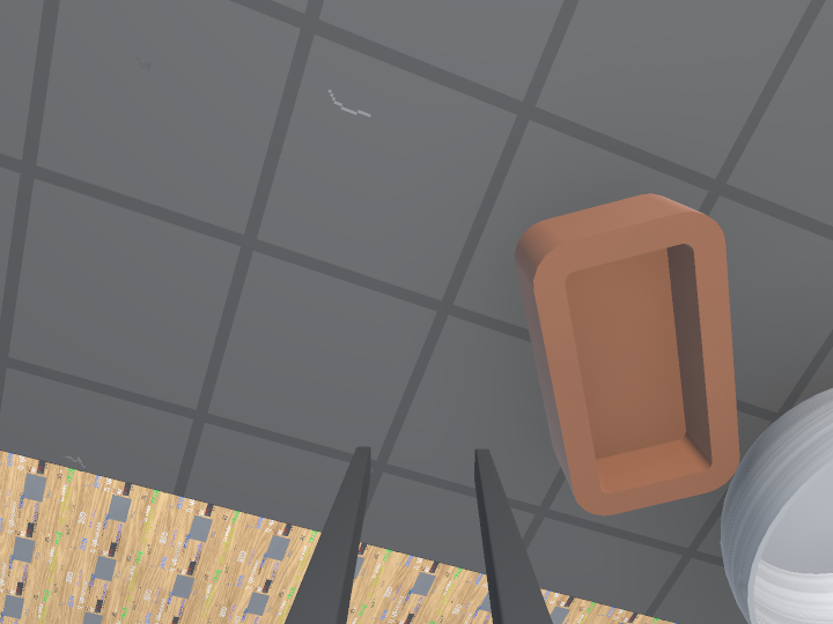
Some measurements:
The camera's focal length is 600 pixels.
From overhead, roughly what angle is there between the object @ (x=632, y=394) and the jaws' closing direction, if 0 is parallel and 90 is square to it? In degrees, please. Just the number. 75
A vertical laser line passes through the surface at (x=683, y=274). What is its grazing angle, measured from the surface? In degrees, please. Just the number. 0
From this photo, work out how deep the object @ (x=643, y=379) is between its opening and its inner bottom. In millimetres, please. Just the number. 16
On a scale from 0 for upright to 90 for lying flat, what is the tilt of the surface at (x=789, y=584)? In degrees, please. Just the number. 42
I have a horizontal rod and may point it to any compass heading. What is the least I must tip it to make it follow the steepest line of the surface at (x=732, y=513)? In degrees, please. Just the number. 75
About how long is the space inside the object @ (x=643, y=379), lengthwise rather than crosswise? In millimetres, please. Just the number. 69
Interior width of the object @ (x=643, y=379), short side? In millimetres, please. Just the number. 32
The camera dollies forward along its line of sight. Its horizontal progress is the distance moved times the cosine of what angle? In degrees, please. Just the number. 68
